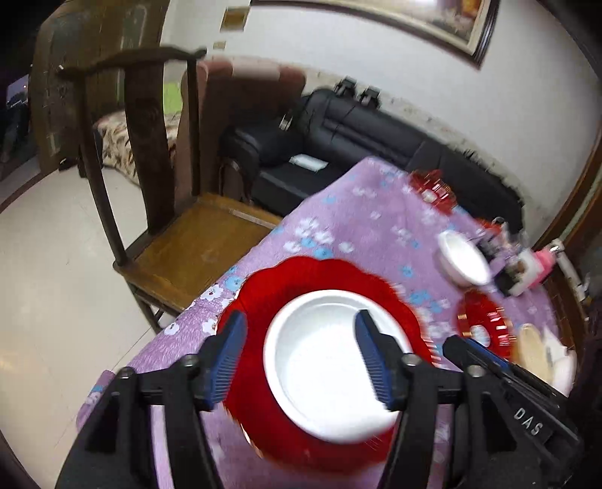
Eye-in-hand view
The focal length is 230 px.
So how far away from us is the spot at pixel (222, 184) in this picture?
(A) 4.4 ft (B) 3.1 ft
A
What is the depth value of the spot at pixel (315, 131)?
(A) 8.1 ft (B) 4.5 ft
B
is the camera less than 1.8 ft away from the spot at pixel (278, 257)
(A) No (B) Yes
B
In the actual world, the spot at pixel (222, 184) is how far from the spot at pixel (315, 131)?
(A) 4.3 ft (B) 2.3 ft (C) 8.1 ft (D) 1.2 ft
B
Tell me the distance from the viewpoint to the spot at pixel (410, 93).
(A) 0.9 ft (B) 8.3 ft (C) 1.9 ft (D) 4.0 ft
D
